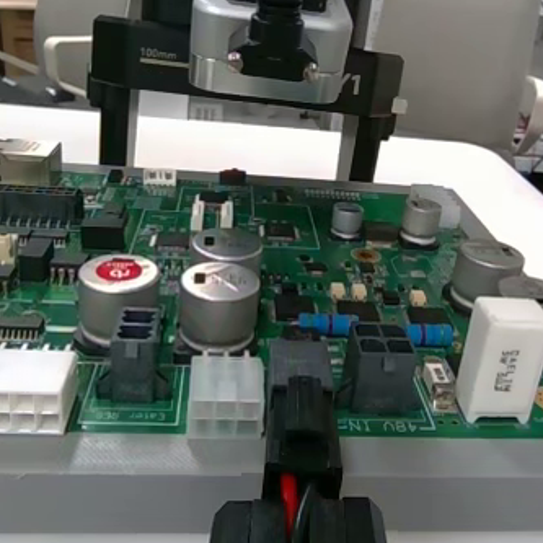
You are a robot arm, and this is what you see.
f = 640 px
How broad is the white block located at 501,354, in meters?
0.016
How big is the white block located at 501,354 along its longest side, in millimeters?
26
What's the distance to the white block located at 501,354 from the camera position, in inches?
5.1
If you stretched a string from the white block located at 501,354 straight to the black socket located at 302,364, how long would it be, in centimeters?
4.0
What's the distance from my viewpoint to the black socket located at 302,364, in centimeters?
13.0
